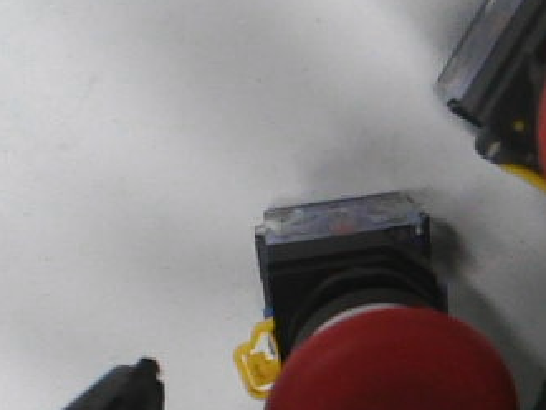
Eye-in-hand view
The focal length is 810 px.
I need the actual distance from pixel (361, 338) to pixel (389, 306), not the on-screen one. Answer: 0.007 m
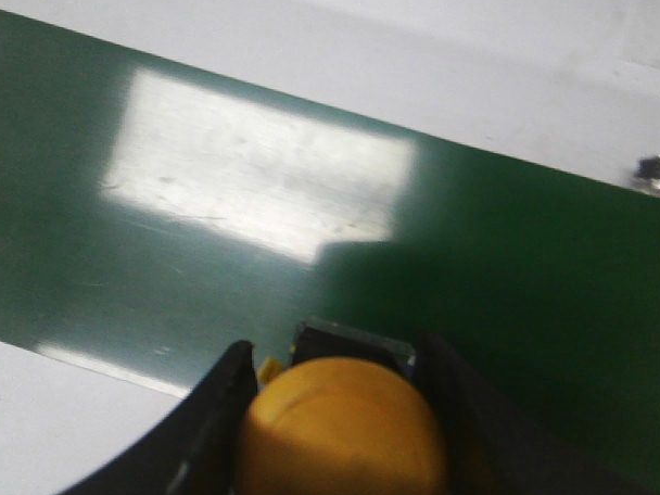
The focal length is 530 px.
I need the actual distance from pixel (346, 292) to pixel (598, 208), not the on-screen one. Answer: 0.117 m
